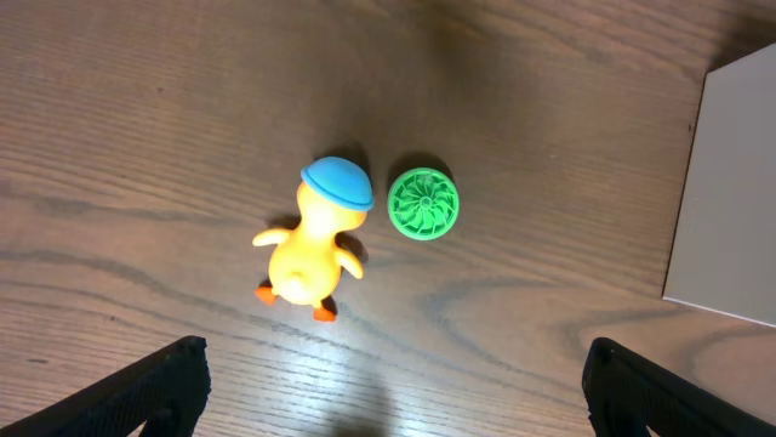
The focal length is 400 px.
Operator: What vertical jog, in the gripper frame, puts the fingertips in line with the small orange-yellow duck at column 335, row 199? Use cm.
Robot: down: 2.9 cm
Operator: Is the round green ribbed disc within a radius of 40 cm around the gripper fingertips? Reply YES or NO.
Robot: YES
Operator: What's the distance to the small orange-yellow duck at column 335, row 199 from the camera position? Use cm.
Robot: 25.5 cm
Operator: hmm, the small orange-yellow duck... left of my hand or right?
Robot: left
